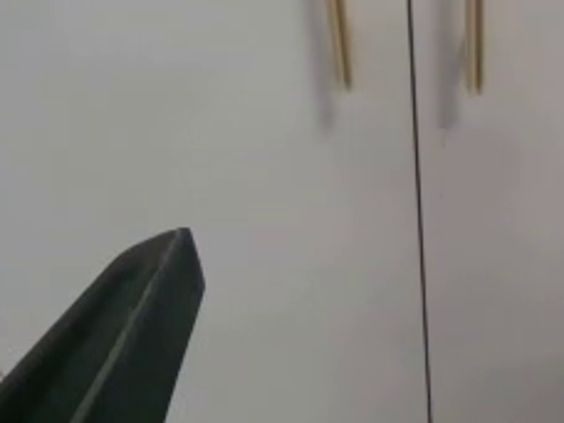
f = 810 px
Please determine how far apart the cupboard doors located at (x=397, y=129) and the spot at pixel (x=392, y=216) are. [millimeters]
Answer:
73
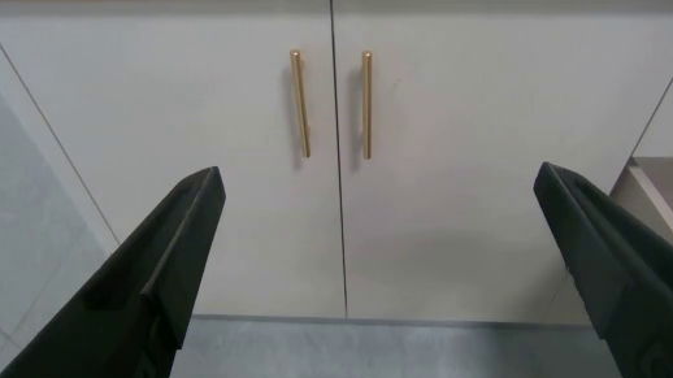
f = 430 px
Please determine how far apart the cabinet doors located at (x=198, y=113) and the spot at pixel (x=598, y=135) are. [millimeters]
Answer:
524
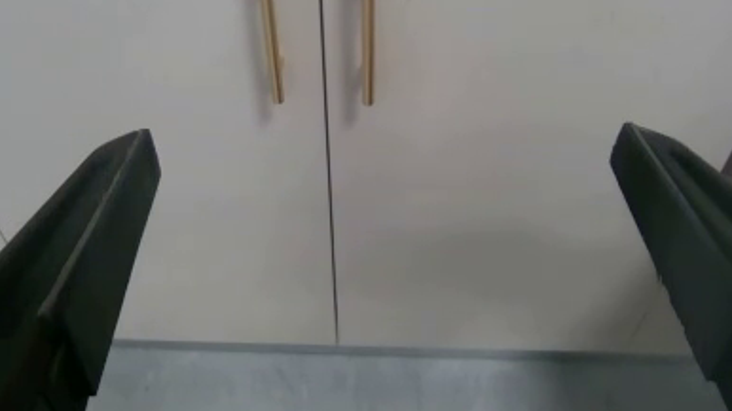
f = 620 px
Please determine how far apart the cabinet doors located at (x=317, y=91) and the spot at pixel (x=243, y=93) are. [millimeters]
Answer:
69
